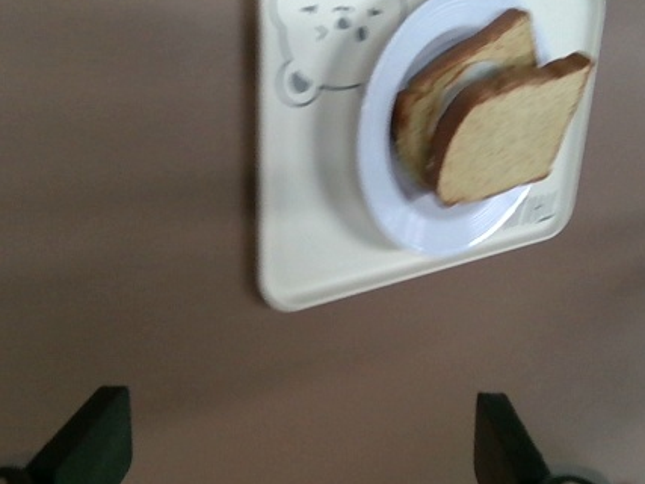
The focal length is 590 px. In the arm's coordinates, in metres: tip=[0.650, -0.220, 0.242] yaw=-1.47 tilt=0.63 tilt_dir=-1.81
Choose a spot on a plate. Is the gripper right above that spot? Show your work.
Plate: pixel (408, 214)
Where the gripper would land: (96, 212)
Offset right in the image ≈ 0.243 m
Offset up in the image ≈ -0.045 m
Image right, in the arm's axes = (cos(yaw), sin(yaw)) = (cos(-1.47), sin(-1.47)) = (0.101, -0.995)
Image up, in the arm's axes = (-sin(yaw), cos(yaw)) = (0.995, 0.101)
Move = offset right × image right + offset up × image up = 0.243 × (0.101, -0.995) + (-0.045) × (0.995, 0.101) = (-0.020, -0.246) m
New position = tip + move = (0.650, -0.220) + (-0.020, -0.246) = (0.630, -0.466) m
Length of the move = √((-0.020)² + (-0.246)²) = 0.247 m
Lined up (within 0.02 m)? 0.247 ≥ 0.02, so no
